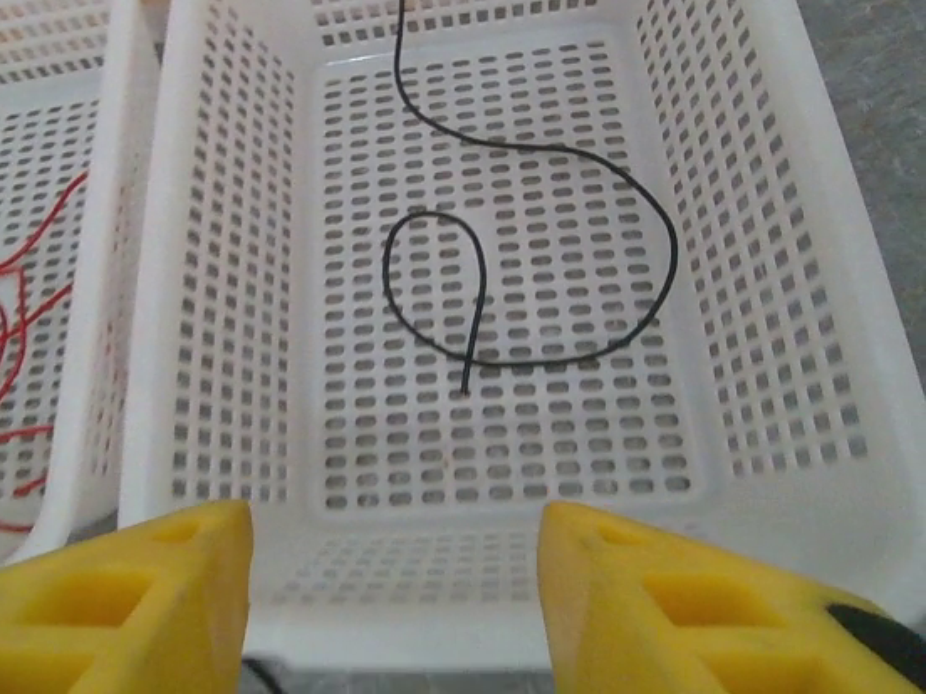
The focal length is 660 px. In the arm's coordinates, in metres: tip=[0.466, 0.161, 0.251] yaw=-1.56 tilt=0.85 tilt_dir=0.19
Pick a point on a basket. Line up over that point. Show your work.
Basket: pixel (621, 24)
Where the gripper would land: (491, 543)
Error right in the image ≈ 0.088 m
Error up in the image ≈ 0.277 m
Image right, in the arm's axes = (cos(yaw), sin(yaw)) = (cos(-1.56), sin(-1.56)) = (0.011, -1.000)
Image up, in the arm's axes = (-sin(yaw), cos(yaw)) = (1.000, 0.011)
Move = error right × image right + error up × image up = 0.088 × (0.011, -1.000) + 0.277 × (1.000, 0.011) = (0.278, -0.085) m
New position = tip + move = (0.466, 0.161) + (0.278, -0.085) = (0.744, 0.076) m
Distance to move = √(0.278² + (-0.085)²) = 0.291 m
Lined up already (within 0.02 m)? 0.291 ≥ 0.02, so no
